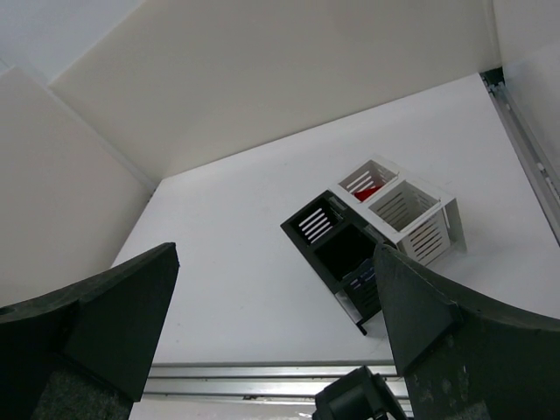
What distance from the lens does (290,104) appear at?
992 millimetres

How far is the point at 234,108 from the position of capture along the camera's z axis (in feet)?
3.384

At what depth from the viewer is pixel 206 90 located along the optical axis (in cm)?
100.0

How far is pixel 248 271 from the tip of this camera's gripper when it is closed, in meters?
0.625

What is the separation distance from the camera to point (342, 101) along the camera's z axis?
3.154ft

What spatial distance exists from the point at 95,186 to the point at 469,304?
1275 mm

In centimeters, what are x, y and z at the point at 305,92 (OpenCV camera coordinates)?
(5.0, -32.1, 95.5)

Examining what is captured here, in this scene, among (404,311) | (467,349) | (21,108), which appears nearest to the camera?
(467,349)

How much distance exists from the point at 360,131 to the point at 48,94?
98.8 cm

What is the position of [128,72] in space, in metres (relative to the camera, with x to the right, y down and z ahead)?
(-0.468, -0.397, 0.999)

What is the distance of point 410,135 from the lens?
805 millimetres

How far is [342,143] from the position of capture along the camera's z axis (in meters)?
0.913

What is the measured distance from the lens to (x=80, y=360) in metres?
0.082

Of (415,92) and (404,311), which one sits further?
(415,92)

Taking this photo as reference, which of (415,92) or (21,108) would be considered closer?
(415,92)

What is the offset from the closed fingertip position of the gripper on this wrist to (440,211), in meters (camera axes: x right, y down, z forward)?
(0.217, -0.014, 0.323)

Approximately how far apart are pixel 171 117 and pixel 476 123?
864 millimetres

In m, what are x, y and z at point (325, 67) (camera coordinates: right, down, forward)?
(0.098, -0.366, 0.897)

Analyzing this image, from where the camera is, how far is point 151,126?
3.728 feet

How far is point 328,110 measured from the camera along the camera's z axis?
3.239 ft

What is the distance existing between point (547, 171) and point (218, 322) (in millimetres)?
673

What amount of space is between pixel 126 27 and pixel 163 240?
589 mm

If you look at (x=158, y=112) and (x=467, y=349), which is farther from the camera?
(x=158, y=112)

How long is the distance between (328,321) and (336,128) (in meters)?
0.580

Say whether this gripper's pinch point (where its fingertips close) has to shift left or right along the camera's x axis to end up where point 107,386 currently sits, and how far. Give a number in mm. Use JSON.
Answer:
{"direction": "left", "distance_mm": 44}

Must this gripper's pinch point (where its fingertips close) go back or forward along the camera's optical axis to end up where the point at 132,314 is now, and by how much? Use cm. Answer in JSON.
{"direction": "back", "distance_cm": 4.2}

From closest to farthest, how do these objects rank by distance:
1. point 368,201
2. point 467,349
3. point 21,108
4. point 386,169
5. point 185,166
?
1. point 467,349
2. point 368,201
3. point 386,169
4. point 21,108
5. point 185,166
